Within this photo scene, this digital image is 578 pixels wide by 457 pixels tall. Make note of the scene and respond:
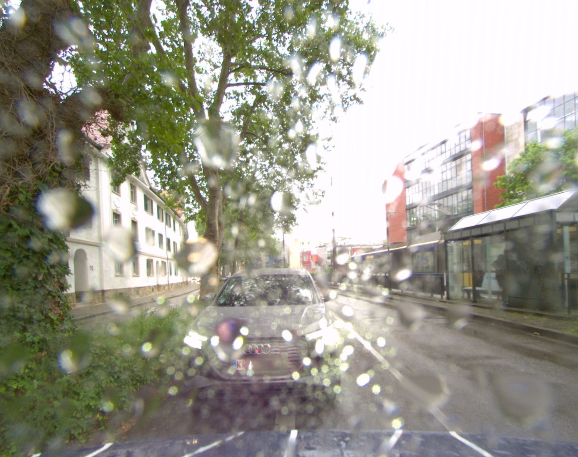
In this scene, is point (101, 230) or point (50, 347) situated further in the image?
point (101, 230)

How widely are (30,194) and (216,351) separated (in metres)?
2.49

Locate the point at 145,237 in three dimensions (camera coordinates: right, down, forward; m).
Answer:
(-12.97, 0.95, 28.29)

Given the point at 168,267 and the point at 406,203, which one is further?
the point at 406,203

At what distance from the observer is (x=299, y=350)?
2.99 meters

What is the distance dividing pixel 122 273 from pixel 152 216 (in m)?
9.48

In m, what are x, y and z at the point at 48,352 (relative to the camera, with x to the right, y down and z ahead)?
(-2.48, 1.28, 3.07)

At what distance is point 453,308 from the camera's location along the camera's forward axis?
412 inches

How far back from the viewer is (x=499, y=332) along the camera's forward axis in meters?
7.34

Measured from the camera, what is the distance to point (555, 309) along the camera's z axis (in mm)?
7284

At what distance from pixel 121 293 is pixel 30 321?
2152 centimetres

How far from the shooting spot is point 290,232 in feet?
67.6

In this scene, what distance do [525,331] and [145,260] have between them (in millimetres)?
27941

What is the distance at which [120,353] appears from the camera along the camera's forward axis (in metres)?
5.26

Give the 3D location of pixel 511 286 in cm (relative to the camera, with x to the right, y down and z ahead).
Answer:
(639, 169, 860)

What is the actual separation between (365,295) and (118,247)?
17509mm

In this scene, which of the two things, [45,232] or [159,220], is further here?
[159,220]

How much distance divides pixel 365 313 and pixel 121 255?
19.3 meters

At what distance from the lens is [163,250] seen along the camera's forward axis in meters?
34.0

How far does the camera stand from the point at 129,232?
24661mm

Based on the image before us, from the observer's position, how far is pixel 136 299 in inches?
926

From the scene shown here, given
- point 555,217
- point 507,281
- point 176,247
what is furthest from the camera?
point 176,247

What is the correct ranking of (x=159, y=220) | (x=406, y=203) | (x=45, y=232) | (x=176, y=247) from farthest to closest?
(x=406, y=203) → (x=176, y=247) → (x=159, y=220) → (x=45, y=232)
